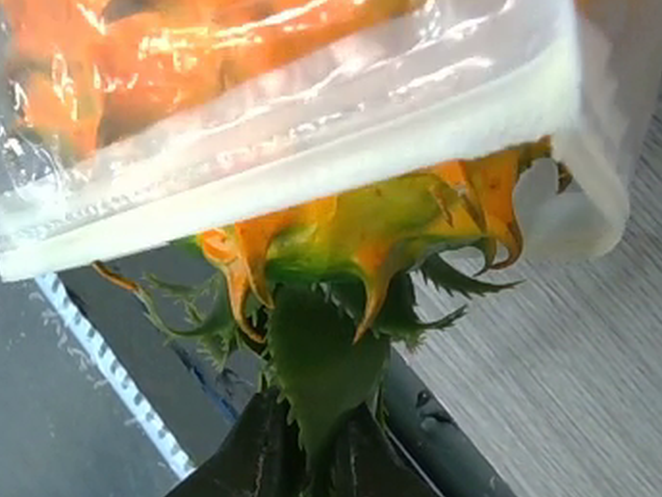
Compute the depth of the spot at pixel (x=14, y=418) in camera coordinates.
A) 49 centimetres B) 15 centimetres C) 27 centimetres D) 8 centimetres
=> A
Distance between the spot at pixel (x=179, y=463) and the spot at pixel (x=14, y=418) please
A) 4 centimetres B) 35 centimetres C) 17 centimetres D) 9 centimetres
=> C
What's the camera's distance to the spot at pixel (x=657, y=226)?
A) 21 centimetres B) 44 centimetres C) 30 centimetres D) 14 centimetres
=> A
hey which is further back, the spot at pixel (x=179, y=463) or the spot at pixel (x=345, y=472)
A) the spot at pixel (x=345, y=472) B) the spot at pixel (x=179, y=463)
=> B
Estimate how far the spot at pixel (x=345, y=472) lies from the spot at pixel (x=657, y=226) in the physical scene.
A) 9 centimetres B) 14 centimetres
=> B
